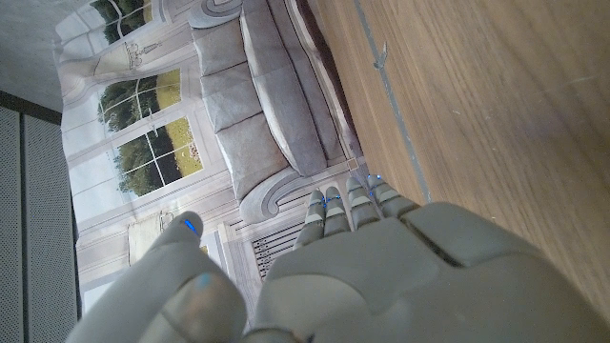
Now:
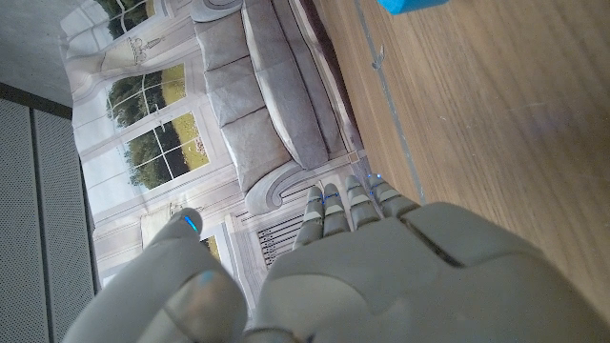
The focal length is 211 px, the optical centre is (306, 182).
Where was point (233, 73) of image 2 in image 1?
[230, 79]
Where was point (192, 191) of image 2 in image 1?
[184, 198]
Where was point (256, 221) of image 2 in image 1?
[251, 230]
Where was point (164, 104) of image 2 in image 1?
[158, 108]
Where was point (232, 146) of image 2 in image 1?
[227, 152]
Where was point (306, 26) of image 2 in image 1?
[304, 33]
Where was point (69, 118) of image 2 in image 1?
[59, 123]
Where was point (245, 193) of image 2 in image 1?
[240, 201]
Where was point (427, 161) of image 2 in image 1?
[436, 162]
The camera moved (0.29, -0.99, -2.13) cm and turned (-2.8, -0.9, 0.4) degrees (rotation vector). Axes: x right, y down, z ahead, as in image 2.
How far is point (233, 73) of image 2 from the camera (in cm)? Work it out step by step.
In image 1: (230, 79)
Lens distortion: small, but non-square pixels can throw off triangulation
Estimated depth ≈ 62.8 cm
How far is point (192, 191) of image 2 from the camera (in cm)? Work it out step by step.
In image 1: (184, 198)
Lens distortion: small
Without the rotation = (184, 198) rotated by (2.8, 0.9, -0.4) degrees = (189, 188)
Shift in x = 189 - 192 = -3 px, too small to triangulate
Estimated depth ≈ 62.3 cm
